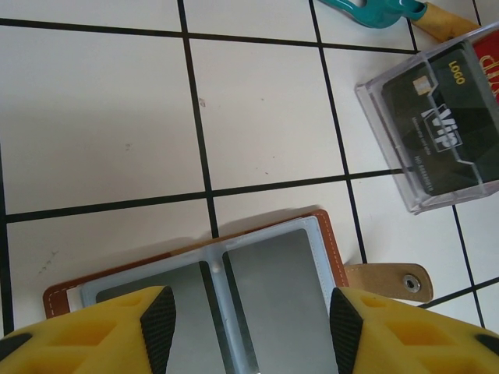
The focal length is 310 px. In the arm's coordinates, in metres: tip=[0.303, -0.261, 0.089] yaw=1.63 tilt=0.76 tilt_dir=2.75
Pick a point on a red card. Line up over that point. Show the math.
Red card: pixel (486, 47)
Where the gripper would land: (200, 281)
Error right in the picture ≈ 0.178 m
Error up in the picture ≈ 0.151 m
Picture right, in the arm's axes = (cos(yaw), sin(yaw)) = (cos(1.63), sin(1.63)) = (-0.059, 0.998)
Picture up, in the arm's axes = (-sin(yaw), cos(yaw)) = (-0.998, -0.059)
Move = error right × picture right + error up × picture up = 0.178 × (-0.059, 0.998) + 0.151 × (-0.998, -0.059) = (-0.161, 0.169) m
Goal = tip + move = (0.303, -0.261) + (-0.161, 0.169) = (0.142, -0.092) m
Distance to move = √((-0.161)² + 0.169²) = 0.233 m
Lined up to begin with (within 0.02 m)? 0.233 ≥ 0.02, so no
